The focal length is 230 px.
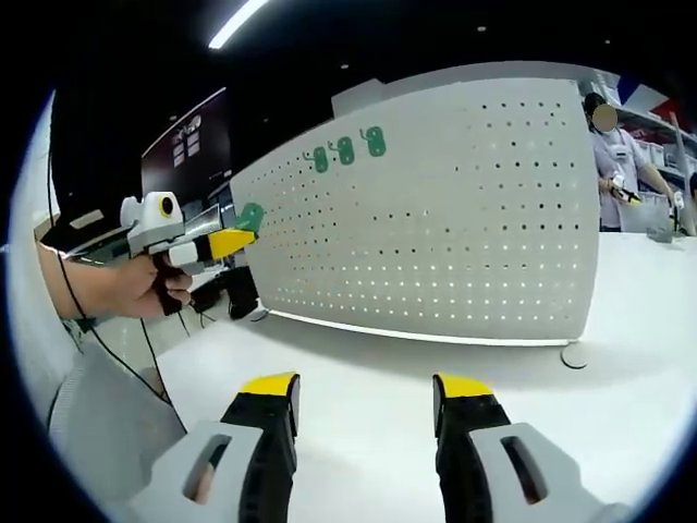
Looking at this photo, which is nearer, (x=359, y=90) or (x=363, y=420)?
(x=363, y=420)

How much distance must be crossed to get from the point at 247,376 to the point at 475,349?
0.380m

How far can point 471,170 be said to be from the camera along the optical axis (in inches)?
9.51

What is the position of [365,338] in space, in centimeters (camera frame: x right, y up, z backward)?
(0.7, -12.7, -40.4)

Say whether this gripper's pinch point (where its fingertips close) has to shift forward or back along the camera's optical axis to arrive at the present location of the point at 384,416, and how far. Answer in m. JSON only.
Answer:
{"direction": "forward", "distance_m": 0.103}

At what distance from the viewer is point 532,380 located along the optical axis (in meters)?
0.208

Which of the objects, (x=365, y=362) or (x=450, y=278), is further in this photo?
(x=365, y=362)

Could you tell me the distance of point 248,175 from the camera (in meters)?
0.449

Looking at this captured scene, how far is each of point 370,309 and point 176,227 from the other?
13.13 inches

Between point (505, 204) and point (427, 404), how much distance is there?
0.260 m

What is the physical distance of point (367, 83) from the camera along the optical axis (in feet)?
7.379

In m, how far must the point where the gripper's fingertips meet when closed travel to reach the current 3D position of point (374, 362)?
0.227

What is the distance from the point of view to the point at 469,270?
0.943 feet

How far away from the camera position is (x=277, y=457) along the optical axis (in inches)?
2.00

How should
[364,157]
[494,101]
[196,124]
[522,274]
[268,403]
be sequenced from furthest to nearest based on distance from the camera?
[196,124] → [364,157] → [522,274] → [494,101] → [268,403]

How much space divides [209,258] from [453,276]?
0.301 metres

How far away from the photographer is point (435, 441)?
0.592 ft

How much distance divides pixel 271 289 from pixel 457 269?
0.434 meters

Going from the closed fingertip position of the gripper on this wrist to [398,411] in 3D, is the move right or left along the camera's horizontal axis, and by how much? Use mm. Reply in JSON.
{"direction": "right", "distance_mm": 32}

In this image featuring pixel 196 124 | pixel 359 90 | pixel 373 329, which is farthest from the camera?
pixel 359 90

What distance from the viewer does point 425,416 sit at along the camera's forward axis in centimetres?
21.6

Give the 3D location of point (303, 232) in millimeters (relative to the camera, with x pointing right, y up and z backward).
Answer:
(-108, 66, -417)

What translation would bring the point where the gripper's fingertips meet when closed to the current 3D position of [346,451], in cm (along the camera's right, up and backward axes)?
(-2.7, -14.1, -6.1)

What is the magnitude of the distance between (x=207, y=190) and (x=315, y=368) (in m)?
0.693

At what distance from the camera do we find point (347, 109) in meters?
2.488

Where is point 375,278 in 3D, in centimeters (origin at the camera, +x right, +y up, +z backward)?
(2.2, -1.7, -37.1)
